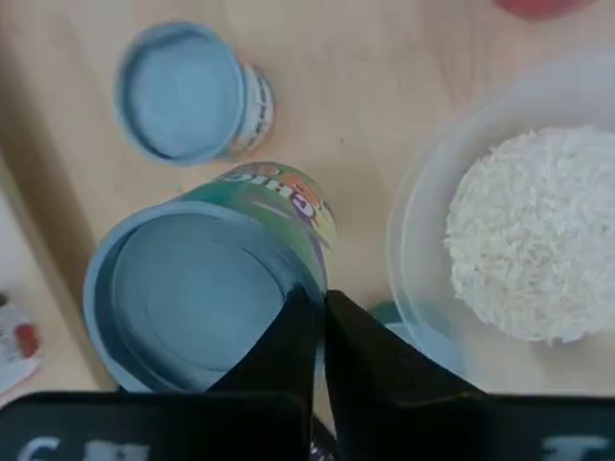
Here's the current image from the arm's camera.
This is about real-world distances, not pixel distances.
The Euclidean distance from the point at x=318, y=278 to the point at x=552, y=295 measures 16.9 centimetres.
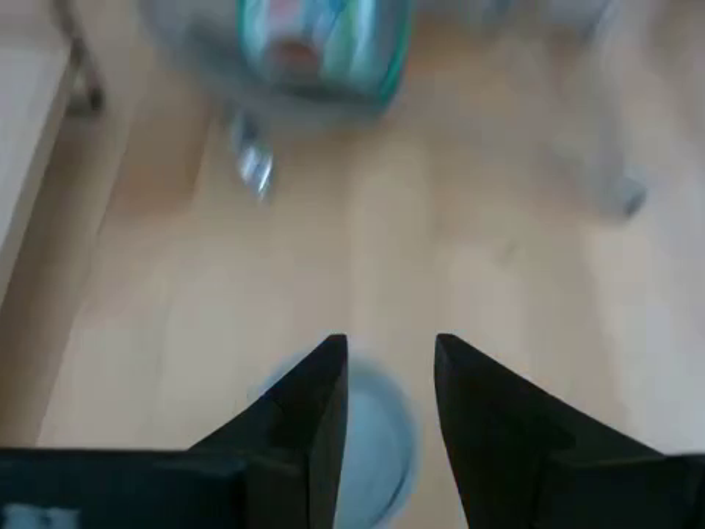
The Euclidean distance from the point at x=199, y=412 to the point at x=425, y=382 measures 11.1 centimetres.
